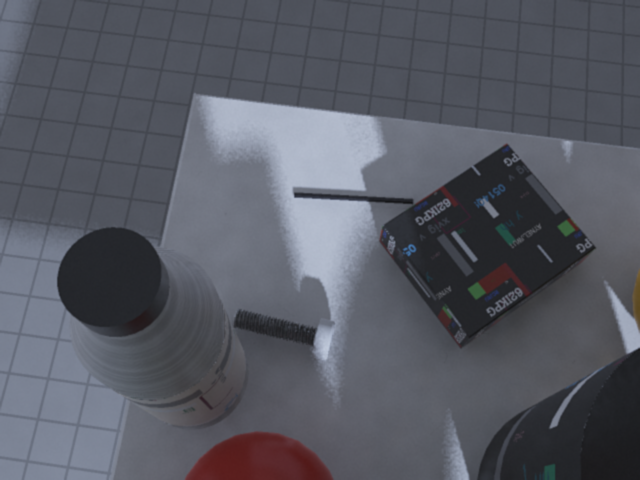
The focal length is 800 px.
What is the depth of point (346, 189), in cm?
41.4
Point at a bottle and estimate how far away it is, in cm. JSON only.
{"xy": [152, 328], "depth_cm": 24.4}
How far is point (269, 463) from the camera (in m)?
0.31
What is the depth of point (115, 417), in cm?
107.0
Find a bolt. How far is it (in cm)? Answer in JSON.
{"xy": [289, 331], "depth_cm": 37.7}
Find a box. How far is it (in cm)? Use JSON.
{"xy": [484, 244], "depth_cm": 37.8}
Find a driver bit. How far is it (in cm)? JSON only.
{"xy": [353, 198], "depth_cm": 41.0}
